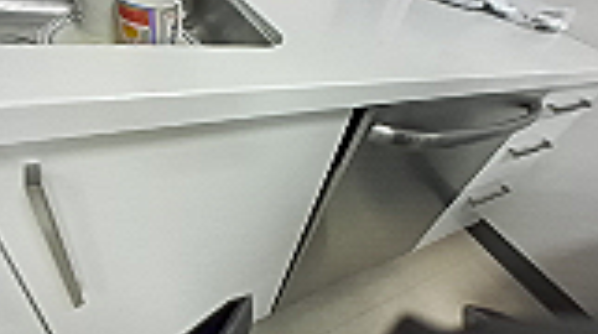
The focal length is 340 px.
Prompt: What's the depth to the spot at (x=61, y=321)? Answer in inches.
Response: 20.7 in

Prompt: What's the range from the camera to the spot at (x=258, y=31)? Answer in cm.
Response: 54.1 cm

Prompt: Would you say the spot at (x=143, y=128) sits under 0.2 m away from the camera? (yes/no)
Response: no

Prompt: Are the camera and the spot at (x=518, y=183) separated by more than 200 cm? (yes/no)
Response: no

